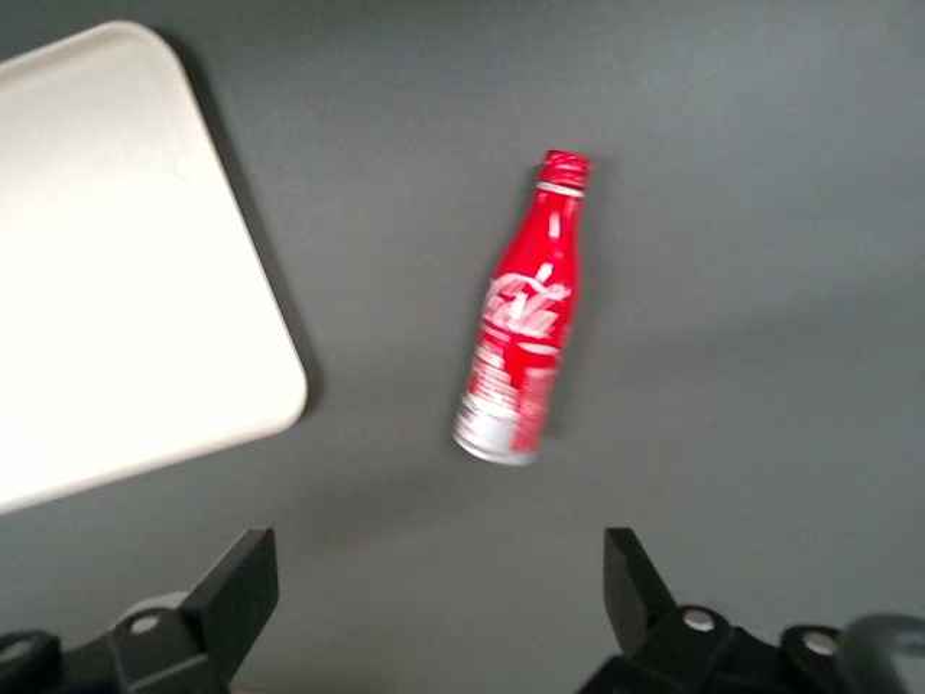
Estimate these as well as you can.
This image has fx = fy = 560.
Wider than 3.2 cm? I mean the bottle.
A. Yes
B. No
A
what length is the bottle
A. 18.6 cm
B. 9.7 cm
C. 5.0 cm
A
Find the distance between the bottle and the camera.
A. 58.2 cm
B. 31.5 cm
B
